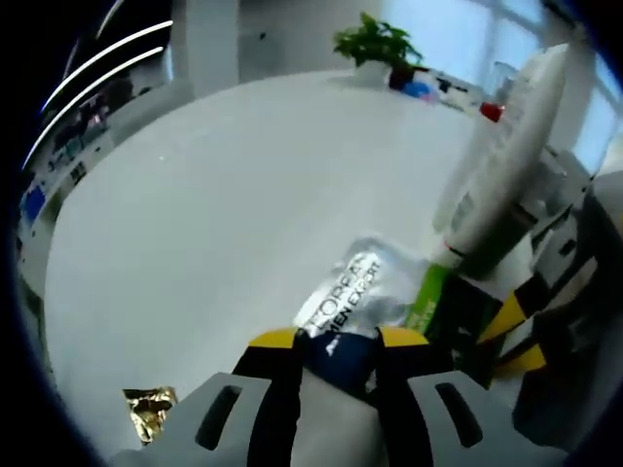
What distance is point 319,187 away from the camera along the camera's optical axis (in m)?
0.212

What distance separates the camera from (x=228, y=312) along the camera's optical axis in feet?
0.414

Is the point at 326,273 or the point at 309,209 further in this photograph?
the point at 309,209

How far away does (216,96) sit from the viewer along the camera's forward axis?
23.21 inches

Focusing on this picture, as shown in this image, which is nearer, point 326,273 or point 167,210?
point 326,273

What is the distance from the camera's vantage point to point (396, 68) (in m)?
0.674

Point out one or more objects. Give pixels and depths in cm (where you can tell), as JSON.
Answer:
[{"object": "sachet pack", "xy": [362, 292], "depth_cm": 14.1}, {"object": "leaning white tube", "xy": [506, 165]}]

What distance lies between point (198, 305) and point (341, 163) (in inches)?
8.57

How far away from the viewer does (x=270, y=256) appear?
6.19 inches

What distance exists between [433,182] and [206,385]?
28.6 cm

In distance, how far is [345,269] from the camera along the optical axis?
15.2cm

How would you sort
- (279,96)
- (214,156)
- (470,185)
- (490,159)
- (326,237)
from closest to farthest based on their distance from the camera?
(490,159) → (470,185) → (326,237) → (214,156) → (279,96)

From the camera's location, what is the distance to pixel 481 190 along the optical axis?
95 mm

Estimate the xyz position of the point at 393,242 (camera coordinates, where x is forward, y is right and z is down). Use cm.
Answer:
(17.0, 5.4, 0.2)

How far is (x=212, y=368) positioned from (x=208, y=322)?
34 mm

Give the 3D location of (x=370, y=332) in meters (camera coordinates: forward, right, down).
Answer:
(0.123, 0.026, 0.060)

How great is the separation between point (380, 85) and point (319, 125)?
0.671 meters

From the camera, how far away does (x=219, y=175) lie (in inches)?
8.82
